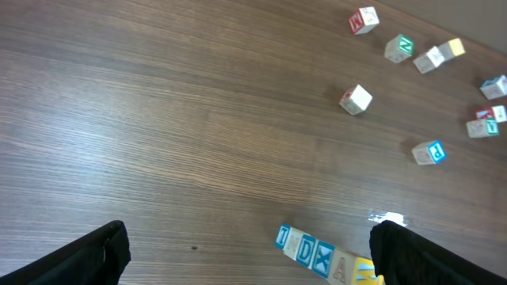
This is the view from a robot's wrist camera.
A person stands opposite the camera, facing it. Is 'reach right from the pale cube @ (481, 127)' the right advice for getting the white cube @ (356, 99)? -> Yes
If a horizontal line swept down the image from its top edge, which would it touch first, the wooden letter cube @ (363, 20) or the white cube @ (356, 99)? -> The wooden letter cube
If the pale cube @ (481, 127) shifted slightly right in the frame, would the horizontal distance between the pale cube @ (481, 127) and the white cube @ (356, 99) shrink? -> No
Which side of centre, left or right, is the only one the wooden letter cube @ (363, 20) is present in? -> Right
